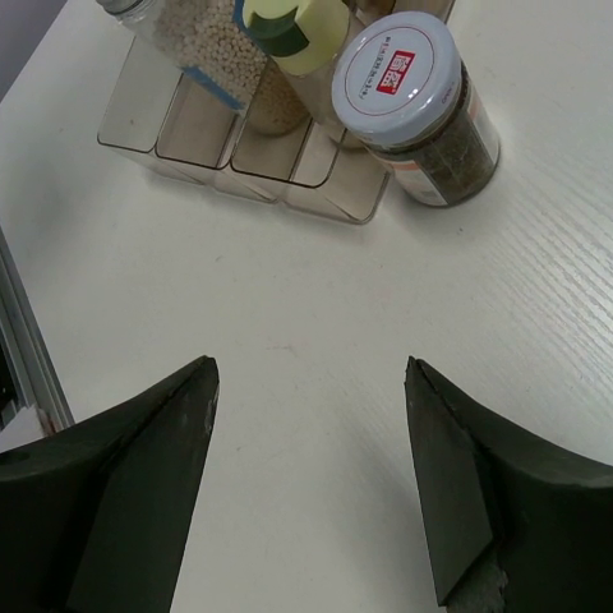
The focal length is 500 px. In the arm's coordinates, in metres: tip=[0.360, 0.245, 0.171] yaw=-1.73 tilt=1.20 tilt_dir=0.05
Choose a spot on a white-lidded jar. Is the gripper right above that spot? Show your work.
White-lidded jar: pixel (404, 95)
Spot straight below the gripper: (452, 406)
Offset right in the picture ≈ 0.015 m (measured in the arm's xy plane; from this camera angle, the point appears left of the landing spot)
Offset up in the picture ≈ 0.128 m
Picture right, in the arm's axes = (cos(yaw), sin(yaw)) = (cos(-1.73), sin(-1.73)) = (-0.159, -0.987)
Picture up, in the arm's axes = (-sin(yaw), cos(yaw)) = (0.987, -0.159)
Move = offset right × picture right + offset up × picture up = 0.015 × (-0.159, -0.987) + 0.128 × (0.987, -0.159) = (0.124, -0.035) m
Goal = tip + move = (0.360, 0.245) + (0.124, -0.035) = (0.484, 0.210) m
Distance to move = √(0.124² + (-0.035)²) = 0.129 m
Lined up (within 0.02 m)? 0.129 ≥ 0.02, so no
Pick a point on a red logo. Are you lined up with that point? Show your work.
Red logo: pixel (401, 60)
Spot straight below the gripper: (452, 406)
Offset right in the picture ≈ 0.014 m (measured in the arm's xy plane; from this camera angle, the point appears left of the landing spot)
Offset up in the picture ≈ 0.145 m
Picture right, in the arm's axes = (cos(yaw), sin(yaw)) = (cos(-1.73), sin(-1.73)) = (-0.159, -0.987)
Picture up, in the arm's axes = (-sin(yaw), cos(yaw)) = (0.987, -0.159)
Move = offset right × picture right + offset up × picture up = 0.014 × (-0.159, -0.987) + 0.145 × (0.987, -0.159) = (0.141, -0.037) m
Goal = tip + move = (0.360, 0.245) + (0.141, -0.037) = (0.501, 0.208) m
Distance to move = √(0.141² + (-0.037)²) = 0.146 m
Lined up (within 0.02 m)? 0.146 ≥ 0.02, so no
